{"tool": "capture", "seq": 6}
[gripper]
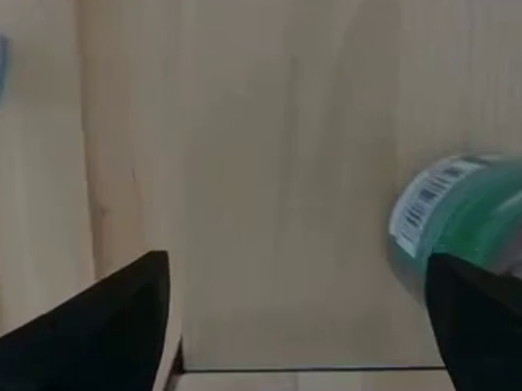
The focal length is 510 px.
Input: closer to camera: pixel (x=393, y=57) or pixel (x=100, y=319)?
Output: pixel (x=100, y=319)
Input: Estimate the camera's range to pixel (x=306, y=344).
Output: about 20.5 centimeters
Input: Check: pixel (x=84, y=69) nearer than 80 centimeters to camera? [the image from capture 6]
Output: yes
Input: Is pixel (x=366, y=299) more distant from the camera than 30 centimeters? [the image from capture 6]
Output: no
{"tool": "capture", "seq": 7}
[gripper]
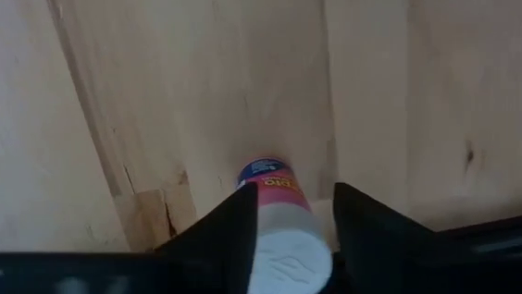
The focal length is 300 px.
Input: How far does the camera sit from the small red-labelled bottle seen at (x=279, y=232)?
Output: about 11.0 centimeters
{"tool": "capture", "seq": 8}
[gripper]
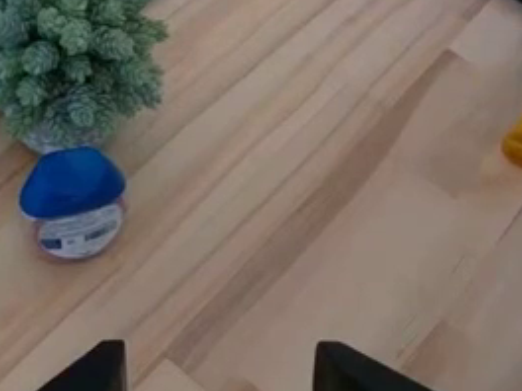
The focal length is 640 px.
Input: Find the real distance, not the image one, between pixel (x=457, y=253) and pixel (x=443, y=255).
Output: about 1.2 centimeters
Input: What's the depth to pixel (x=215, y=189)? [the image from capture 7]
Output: about 19.1 centimeters
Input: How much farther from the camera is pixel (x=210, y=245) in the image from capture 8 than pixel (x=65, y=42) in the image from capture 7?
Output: 33.5 centimeters
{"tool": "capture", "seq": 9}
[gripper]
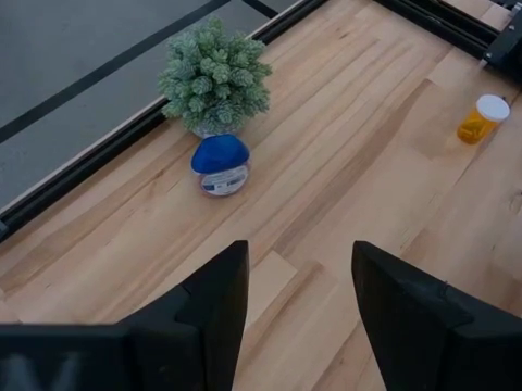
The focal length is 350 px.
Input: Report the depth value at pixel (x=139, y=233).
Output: about 45.2 centimeters
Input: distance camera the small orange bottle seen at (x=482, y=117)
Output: about 50.0 centimeters
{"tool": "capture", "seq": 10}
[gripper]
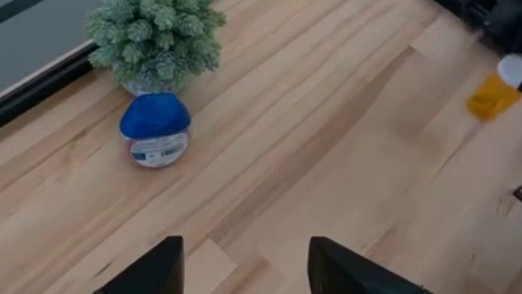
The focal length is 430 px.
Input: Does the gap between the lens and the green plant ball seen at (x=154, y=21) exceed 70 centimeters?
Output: no
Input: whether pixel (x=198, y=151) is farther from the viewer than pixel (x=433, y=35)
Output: no
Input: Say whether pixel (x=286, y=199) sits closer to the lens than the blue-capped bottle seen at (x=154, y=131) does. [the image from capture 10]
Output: no
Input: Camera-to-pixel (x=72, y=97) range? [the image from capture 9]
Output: about 164.6 centimeters
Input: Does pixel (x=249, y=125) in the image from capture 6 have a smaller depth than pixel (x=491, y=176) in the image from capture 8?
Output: yes
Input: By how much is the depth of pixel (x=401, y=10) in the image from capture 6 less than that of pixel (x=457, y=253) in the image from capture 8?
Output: 35.2 centimeters
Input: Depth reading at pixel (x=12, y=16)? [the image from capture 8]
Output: about 41.1 centimeters
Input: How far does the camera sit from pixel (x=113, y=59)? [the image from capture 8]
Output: about 43.5 centimeters
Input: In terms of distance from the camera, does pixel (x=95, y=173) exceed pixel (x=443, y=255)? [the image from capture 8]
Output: no
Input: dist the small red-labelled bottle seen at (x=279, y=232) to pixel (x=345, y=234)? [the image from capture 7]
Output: about 2.6 centimeters
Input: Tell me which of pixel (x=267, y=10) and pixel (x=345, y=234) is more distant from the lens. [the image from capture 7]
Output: pixel (x=267, y=10)
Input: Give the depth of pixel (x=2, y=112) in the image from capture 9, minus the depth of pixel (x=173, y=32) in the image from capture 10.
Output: 115.9 centimeters
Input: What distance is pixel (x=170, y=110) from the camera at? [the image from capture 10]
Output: about 40.2 centimeters
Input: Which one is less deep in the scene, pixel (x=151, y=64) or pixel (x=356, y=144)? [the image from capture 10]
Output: pixel (x=151, y=64)
